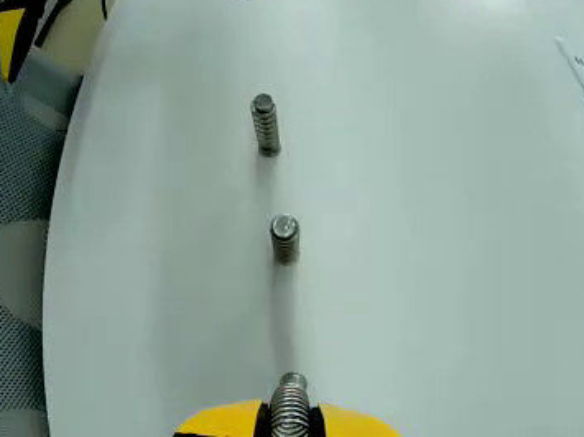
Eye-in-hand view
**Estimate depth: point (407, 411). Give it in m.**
0.196

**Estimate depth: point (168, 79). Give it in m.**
0.286

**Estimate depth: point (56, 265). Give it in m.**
0.231

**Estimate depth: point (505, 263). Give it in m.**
0.228

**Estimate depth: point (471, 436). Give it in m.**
0.188

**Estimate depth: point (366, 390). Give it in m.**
0.202

